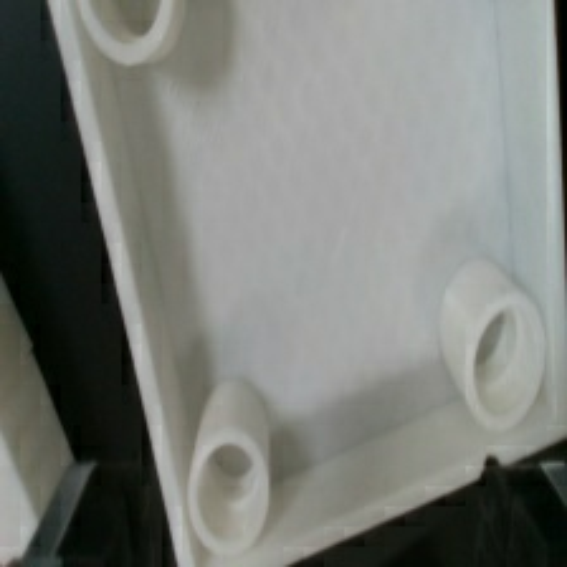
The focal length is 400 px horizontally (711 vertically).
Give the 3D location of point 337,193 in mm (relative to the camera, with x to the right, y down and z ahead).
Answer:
(22, -21, 175)

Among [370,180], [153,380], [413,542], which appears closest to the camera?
[153,380]

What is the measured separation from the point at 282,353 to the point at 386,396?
0.168ft

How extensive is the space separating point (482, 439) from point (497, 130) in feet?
0.257

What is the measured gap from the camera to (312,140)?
0.170 metres

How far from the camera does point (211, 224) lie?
17.1cm

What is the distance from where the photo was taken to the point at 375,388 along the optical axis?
190 mm

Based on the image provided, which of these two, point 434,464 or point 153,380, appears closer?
point 153,380

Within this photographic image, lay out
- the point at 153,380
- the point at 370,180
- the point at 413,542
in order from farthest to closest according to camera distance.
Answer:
the point at 413,542 → the point at 370,180 → the point at 153,380

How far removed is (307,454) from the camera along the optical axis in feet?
0.630

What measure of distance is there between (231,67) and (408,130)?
77 millimetres

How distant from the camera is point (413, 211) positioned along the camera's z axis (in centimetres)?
17.9

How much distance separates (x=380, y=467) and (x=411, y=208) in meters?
0.069

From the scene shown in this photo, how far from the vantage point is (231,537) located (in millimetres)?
173

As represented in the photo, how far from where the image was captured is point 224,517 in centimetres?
17.7

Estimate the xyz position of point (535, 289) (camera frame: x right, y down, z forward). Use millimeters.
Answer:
(108, 3, 175)

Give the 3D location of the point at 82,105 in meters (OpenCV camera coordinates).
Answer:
(-0.072, -0.034, 0.141)

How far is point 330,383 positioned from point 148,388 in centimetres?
8.1

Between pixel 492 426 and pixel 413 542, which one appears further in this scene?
pixel 413 542

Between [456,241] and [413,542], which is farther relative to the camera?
[413,542]

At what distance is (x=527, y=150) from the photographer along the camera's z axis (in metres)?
0.168

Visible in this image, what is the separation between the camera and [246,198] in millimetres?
171

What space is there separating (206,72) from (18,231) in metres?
0.085
